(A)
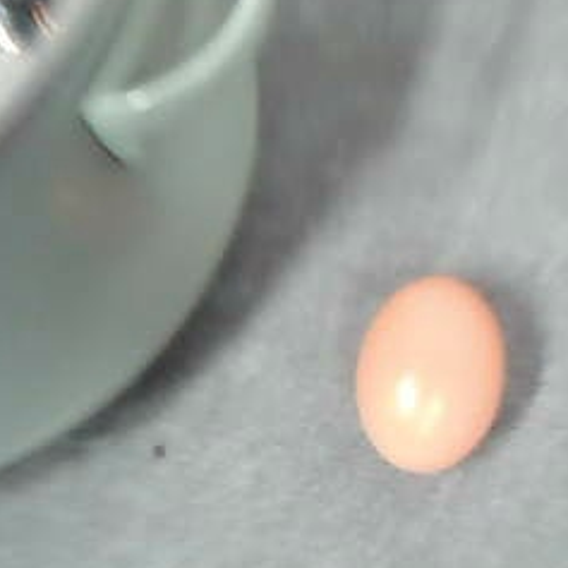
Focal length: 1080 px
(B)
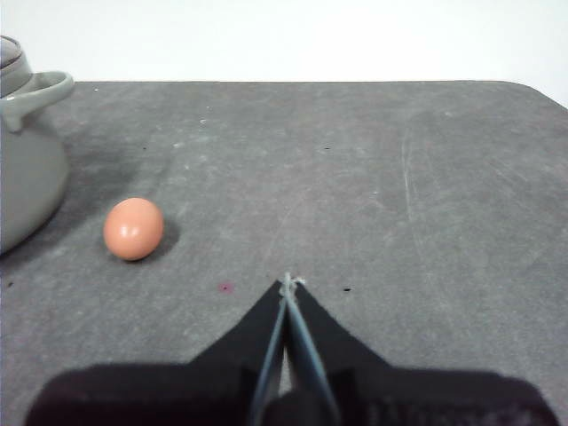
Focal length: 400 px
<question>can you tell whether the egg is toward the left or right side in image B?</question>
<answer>Left</answer>
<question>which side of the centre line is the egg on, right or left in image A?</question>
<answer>Right</answer>
